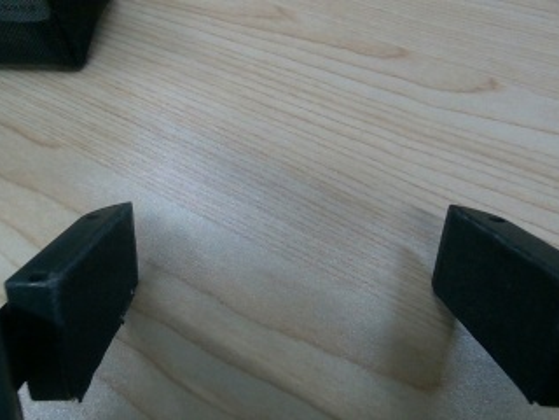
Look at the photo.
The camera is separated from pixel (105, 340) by 72 millimetres.
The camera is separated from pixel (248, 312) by 97 millimetres.
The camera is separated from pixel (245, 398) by 87 millimetres.
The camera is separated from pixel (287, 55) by 141 millimetres.
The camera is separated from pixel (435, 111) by 132 millimetres.
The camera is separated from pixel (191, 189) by 112 millimetres.
